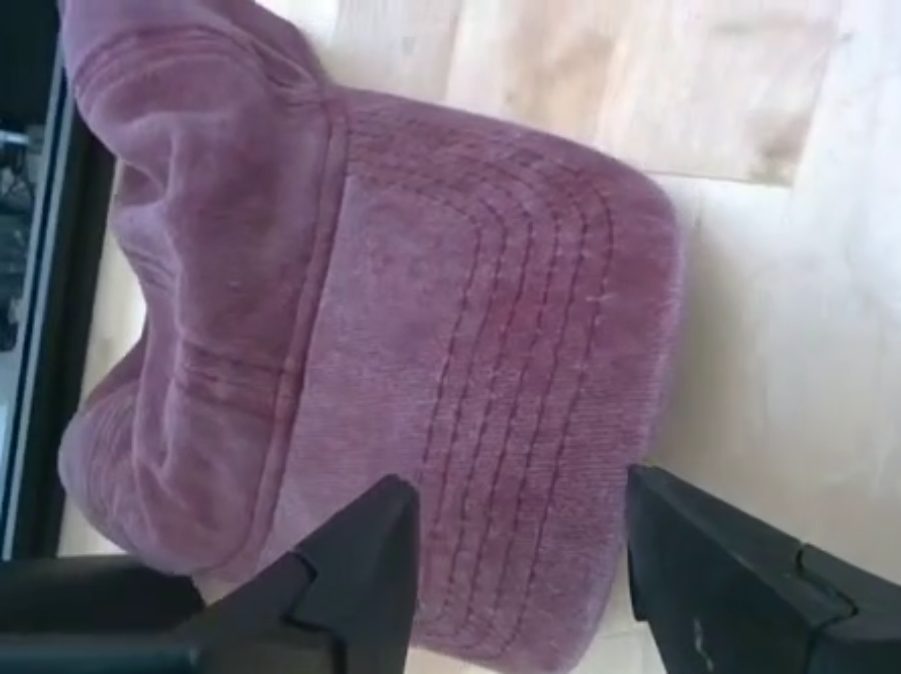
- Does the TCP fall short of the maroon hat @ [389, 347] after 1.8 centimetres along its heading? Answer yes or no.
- Yes
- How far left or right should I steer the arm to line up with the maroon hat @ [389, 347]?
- 2.5 centimetres left, more or less.
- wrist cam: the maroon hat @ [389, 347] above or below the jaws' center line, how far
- Around 1.1 centimetres up, I think.
